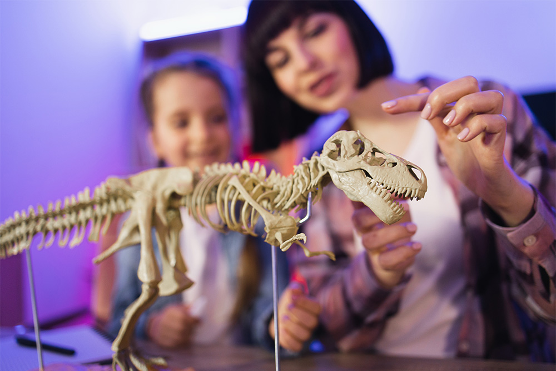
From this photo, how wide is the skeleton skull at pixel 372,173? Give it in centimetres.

Maybe 6 centimeters.

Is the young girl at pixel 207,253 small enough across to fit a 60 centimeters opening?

Yes

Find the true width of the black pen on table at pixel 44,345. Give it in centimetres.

About 1 centimeter, judging by the image.

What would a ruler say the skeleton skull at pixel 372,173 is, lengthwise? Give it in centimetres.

I'd put the skeleton skull at pixel 372,173 at 11 centimeters.

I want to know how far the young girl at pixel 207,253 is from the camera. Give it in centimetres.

About 90 centimeters from the camera.

